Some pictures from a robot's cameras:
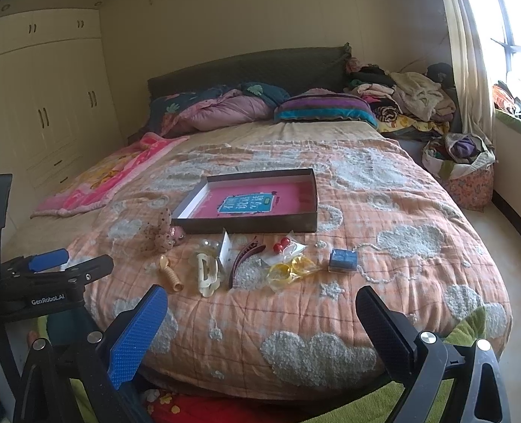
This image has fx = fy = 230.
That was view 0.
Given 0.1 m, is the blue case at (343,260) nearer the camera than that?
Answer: no
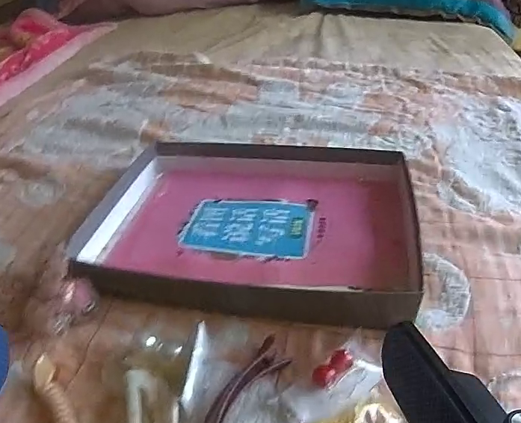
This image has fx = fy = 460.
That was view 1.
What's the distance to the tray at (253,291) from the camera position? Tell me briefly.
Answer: Depth: 0.34 m.
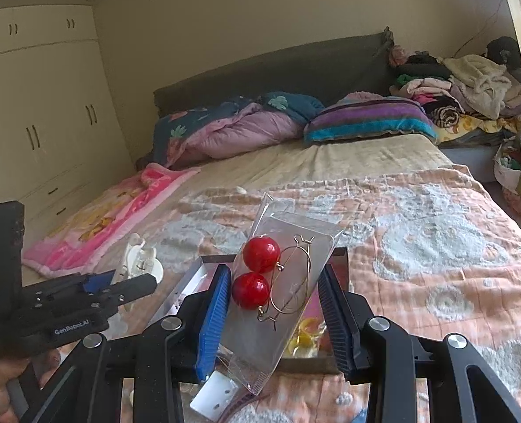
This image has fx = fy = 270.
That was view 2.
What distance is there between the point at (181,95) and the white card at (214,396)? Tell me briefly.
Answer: My estimate is 2.45 m.
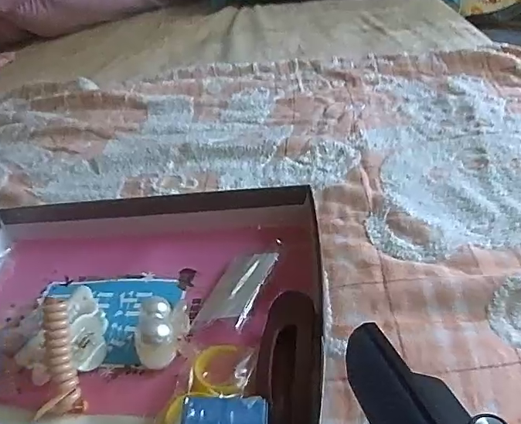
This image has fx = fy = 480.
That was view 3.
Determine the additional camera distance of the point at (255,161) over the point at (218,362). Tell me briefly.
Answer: Something like 0.22 m.
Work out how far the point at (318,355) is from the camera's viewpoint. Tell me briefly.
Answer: It's about 0.25 m away.
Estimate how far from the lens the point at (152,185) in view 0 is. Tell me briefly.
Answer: 0.76 m, roughly.
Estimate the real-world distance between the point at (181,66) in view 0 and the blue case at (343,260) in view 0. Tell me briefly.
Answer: 2.71 m or so.
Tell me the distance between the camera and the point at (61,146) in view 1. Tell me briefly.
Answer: Roughly 0.63 m from the viewpoint.
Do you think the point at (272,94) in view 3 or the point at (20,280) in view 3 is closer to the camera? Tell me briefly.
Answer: Looks like the point at (20,280) in view 3.
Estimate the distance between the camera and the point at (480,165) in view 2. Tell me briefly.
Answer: 1.17 m or so.
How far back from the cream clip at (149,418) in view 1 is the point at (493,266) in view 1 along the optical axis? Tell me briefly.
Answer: About 0.11 m further away.
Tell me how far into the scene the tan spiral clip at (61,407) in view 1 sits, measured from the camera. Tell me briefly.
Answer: It's 0.29 m away.
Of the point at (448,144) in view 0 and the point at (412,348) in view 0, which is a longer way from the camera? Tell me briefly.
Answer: That would be the point at (448,144) in view 0.
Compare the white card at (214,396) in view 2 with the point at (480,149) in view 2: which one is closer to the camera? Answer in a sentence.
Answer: The white card at (214,396) in view 2 is the nearer one.
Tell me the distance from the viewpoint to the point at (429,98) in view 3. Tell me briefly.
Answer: Somewhere near 0.57 m.
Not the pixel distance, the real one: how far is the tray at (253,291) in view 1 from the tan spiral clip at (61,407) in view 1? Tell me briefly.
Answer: About 0.17 m apart.
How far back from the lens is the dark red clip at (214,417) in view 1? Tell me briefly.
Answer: Somewhere near 0.29 m.
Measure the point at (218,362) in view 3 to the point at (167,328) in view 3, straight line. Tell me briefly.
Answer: 0.04 m or so.
